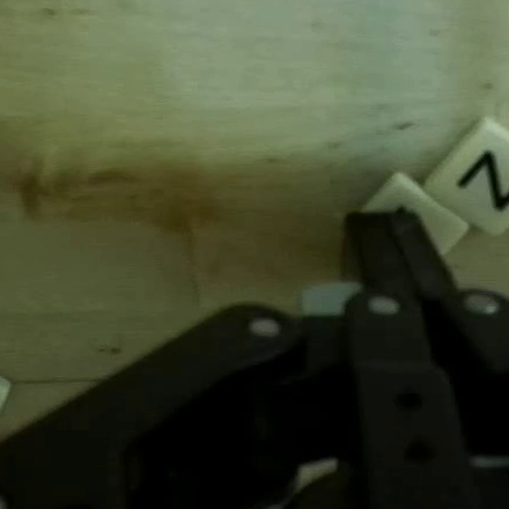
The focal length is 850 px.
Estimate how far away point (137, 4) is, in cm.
15.6
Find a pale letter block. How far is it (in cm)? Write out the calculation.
Location: (435, 219)
Edge pixels: (378, 189), (458, 242)
Span in pixels = sqrt((458 - 378)^2 + (242 - 189)^2) = 96 px
True span: about 2.0 cm
Depth = focal length * true span / span in pixels = 850 * 2.0 / 96 = 17.7 cm
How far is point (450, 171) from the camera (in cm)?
16.7
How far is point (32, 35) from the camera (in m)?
0.159
